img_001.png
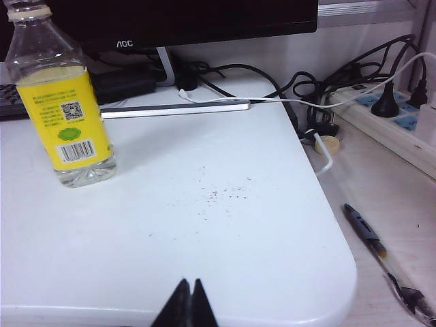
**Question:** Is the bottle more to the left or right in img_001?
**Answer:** left

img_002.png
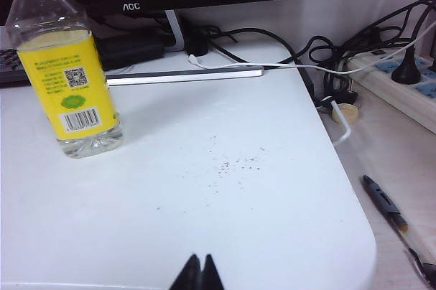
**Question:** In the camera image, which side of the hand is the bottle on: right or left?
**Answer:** left

